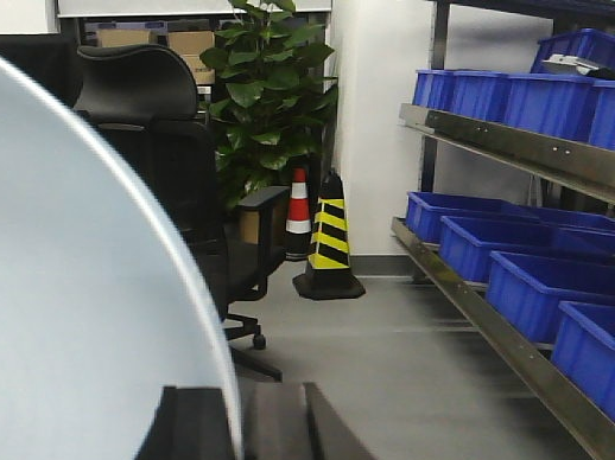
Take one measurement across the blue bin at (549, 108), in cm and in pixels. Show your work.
True span ≈ 14.4 cm
Edges: (546, 133), (554, 75)
Apparent span = sqrt((554 - 546)^2 + (133 - 75)^2) = 59 px
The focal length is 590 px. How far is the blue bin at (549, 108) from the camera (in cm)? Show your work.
Distance from the camera = focal length * true span / apparent span = 590 * 14.4 / 59 = 144.0 cm
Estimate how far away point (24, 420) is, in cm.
15.1
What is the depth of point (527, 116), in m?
1.646
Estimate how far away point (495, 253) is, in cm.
186.1
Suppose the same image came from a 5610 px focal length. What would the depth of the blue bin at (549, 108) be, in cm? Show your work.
Distance from the camera = focal length * true span / apparent span = 5610 * 14.4 / 59 = 1369.2 cm
